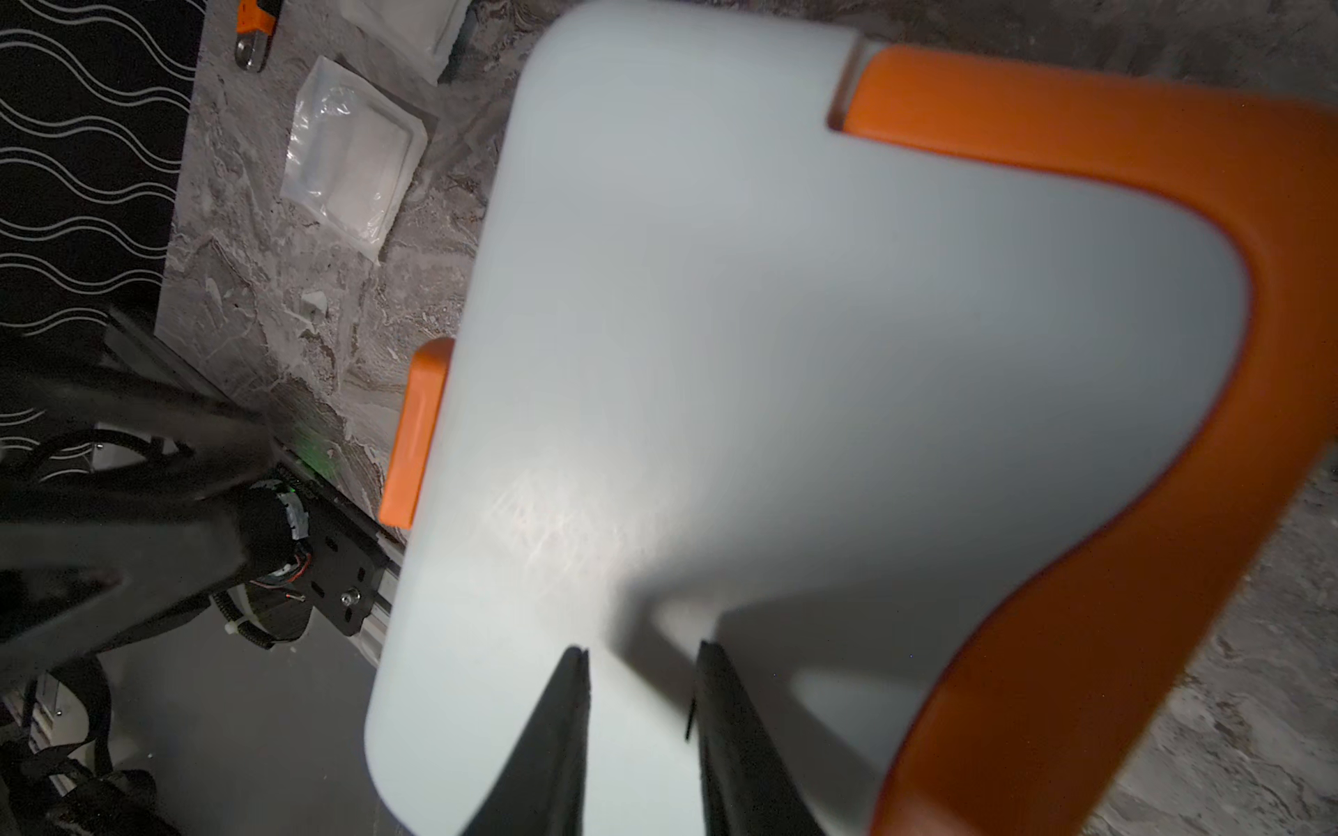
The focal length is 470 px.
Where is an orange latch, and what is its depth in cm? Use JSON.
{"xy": [429, 367], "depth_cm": 13.1}
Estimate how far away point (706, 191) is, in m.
0.088
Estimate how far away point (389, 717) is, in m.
0.129
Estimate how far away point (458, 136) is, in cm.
29.1
